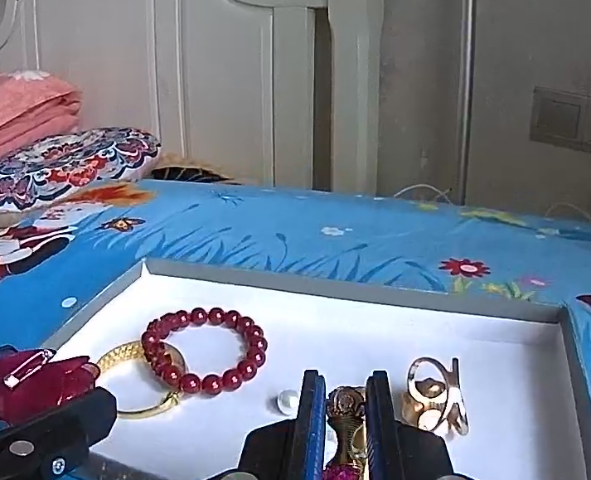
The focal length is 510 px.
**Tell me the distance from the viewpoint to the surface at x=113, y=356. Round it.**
roughly 29 cm

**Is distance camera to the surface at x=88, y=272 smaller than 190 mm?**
no

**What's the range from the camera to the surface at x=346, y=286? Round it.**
roughly 32 cm

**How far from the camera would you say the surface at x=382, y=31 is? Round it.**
roughly 84 cm

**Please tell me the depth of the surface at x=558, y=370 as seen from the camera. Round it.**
roughly 26 cm

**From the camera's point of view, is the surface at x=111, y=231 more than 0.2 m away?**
yes

